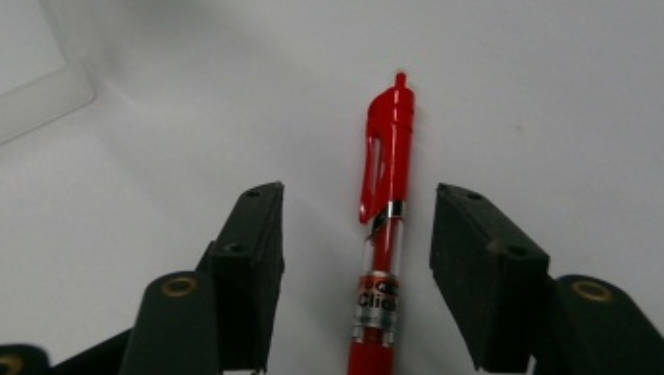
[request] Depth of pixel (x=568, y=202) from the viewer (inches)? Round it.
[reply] 5 in
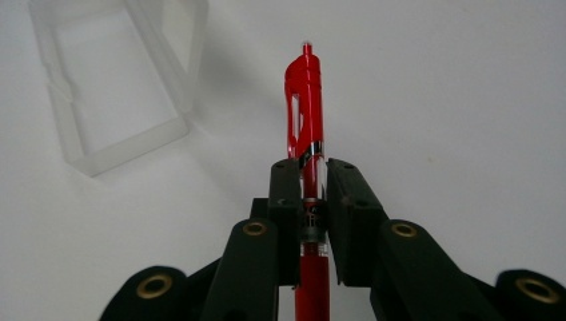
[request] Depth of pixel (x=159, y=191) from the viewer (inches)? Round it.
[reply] 7 in
